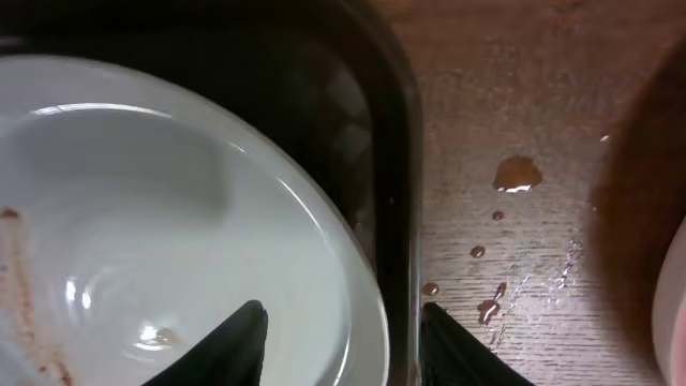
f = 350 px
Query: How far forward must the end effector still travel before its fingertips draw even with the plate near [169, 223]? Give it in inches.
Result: The approach-axis offset between the TCP and the plate near [169, 223] is 1.5 in.
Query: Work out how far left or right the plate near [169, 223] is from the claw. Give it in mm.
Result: The horizontal offset in the image from the tool tip to the plate near [169, 223] is 62 mm left.
